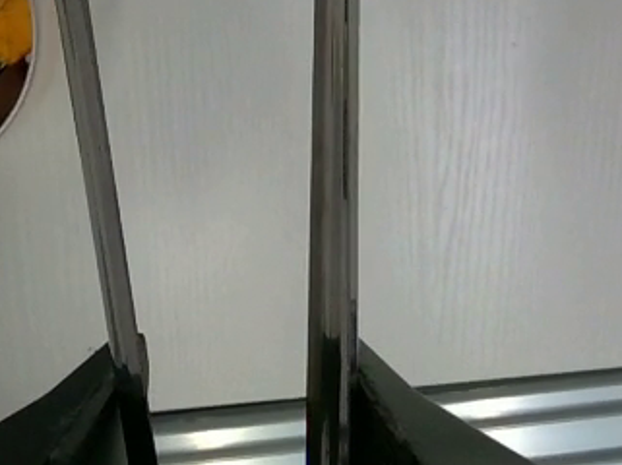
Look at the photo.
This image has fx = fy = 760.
Is the point at (169, 80) or the point at (588, 398) the nearer one?
point at (169, 80)

The point at (26, 376) — depth (centimetres)?
37.1

How much distance separates the camera from the point at (179, 117) (centimetres)?
35.3

Based on this photo, what's the distance between the point at (26, 376) and the point at (6, 188) (centimetres)?
9.7

Can you tell if the point at (279, 458) is closer to the camera than the point at (6, 188)?
no

What's the z-distance of the point at (179, 144) from the camera (centimetres)?
35.6

